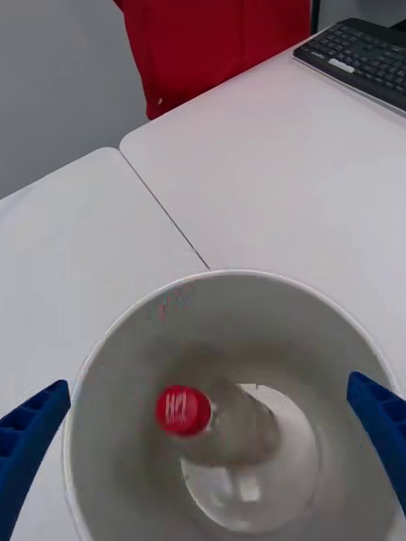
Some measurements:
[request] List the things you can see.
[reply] Container, red-capped bottle, white tables, black keyboard, red item, blue gripper fingers
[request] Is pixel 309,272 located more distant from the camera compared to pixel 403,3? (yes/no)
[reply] no
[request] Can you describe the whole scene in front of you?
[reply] I'm looking down into a round, pale container with a clear bottle with a red cap lying inside it. The container is on white tables, with part of a black keyboard at the upper right and something bright red beyond the table edge. Two blue gripper fingers show at the left and right sides.
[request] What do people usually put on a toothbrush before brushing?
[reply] Toothpaste
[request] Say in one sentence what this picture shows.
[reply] A clear bottle with a red cap lies inside a round, pale container on a white table, seen from above between two blue gripper fingers.
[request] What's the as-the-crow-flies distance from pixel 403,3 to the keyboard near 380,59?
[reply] 1276 millimetres
